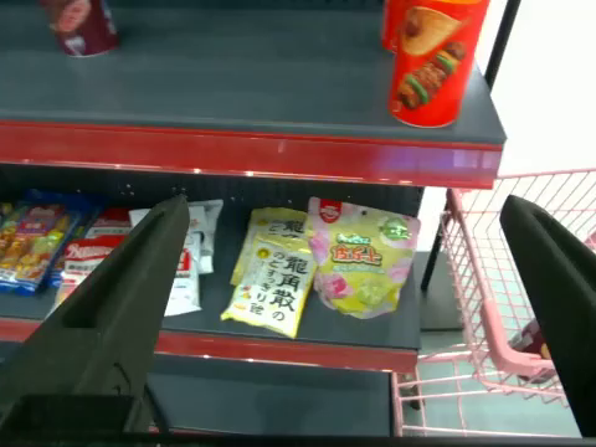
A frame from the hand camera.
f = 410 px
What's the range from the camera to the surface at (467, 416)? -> about 104.8 cm
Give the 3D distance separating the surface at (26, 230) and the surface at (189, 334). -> about 40.0 cm
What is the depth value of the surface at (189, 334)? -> about 68.5 cm
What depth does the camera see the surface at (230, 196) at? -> about 83.9 cm
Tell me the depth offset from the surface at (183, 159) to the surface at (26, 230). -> about 42.0 cm
